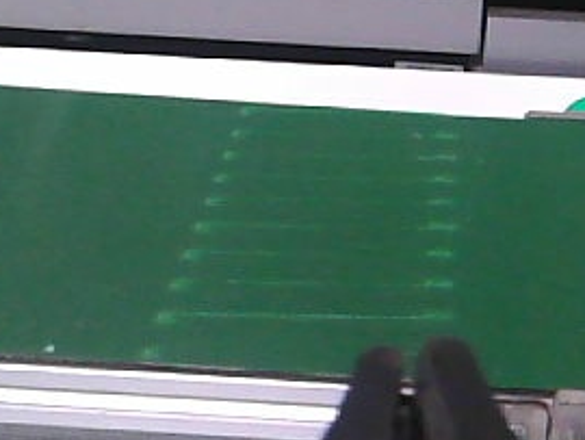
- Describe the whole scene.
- A flat green surface, apparently a conveyor belt, stretches across the view with rows of faint, lighter marks and thin lines on it. Pale metal rails border it above and below. Two dark, blurry gripper fingers reach in from the bottom edge, and nothing appears to be held between them.
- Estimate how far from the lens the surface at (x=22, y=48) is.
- The photo places the surface at (x=22, y=48) at a depth of 24.2 inches.
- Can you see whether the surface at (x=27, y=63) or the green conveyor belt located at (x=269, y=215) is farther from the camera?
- Given the surface at (x=27, y=63) and the green conveyor belt located at (x=269, y=215), the farther one from the lens is the surface at (x=27, y=63).
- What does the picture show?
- A green, belt-like surface with pale marks runs between light-coloured metal edges, with dark gripper fingers at the bottom.
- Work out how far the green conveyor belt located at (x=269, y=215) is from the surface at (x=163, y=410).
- A straight line from the green conveyor belt located at (x=269, y=215) to the surface at (x=163, y=410) would be 3.2 inches long.
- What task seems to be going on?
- Unclear; perhaps working over a conveyor belt
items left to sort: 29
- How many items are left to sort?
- 29 items
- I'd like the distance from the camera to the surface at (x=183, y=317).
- The surface at (x=183, y=317) lies at roughly 11.8 inches from the camera.
